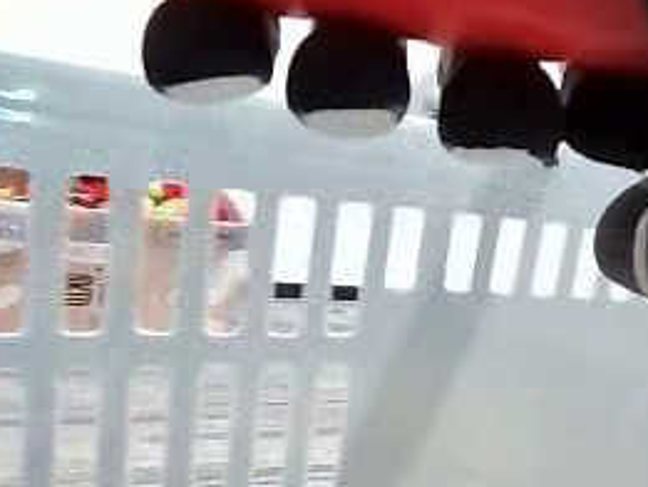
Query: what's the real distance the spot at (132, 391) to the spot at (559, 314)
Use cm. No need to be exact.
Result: ~12 cm
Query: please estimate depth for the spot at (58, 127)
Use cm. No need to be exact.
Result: ~17 cm
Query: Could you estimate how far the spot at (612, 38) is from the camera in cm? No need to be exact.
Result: ~8 cm
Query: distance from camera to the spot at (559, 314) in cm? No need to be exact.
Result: ~21 cm
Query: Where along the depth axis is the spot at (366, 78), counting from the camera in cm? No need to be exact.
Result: ~10 cm
